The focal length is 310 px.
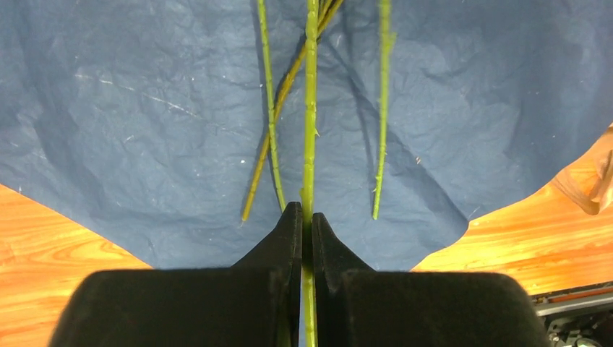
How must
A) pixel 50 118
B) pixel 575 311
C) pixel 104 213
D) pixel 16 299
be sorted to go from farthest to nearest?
pixel 575 311 > pixel 16 299 > pixel 104 213 > pixel 50 118

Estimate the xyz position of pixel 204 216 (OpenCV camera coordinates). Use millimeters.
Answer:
(-104, 38, 301)

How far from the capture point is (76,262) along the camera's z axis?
298 millimetres

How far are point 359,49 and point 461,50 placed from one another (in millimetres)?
90

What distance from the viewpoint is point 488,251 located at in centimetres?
38.7

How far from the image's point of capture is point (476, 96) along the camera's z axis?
28.5 cm

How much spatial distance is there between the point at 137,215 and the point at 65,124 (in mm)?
95

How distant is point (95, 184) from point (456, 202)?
0.357 metres

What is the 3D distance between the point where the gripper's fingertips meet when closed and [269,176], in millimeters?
152

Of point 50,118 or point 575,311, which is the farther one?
point 575,311

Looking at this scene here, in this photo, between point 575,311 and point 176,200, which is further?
point 575,311

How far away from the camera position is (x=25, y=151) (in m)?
0.249

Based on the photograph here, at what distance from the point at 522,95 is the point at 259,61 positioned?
0.240m

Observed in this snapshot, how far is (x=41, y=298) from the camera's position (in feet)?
1.010

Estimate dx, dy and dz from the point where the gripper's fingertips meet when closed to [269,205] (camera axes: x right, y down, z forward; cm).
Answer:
(-4.1, 1.0, 15.8)

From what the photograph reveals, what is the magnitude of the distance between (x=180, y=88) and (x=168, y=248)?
158mm

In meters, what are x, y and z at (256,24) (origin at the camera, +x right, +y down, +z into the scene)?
(-0.043, -0.117, 0.239)

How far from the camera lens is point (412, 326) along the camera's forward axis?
0.030 m

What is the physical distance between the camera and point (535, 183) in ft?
1.066

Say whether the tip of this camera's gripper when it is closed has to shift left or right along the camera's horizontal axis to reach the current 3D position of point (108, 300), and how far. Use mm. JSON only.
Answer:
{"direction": "left", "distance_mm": 20}

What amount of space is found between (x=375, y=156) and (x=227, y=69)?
15.4 cm

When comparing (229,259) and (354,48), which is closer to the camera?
(354,48)

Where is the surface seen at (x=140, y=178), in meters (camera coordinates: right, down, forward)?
(-0.152, 0.001, 0.274)

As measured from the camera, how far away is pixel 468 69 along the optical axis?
27.4 cm

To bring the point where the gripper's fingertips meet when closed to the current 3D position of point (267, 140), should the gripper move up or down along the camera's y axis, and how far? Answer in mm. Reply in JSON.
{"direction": "up", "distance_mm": 51}

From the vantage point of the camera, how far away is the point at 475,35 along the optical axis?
0.859ft

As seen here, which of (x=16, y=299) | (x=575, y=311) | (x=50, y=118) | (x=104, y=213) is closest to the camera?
(x=50, y=118)
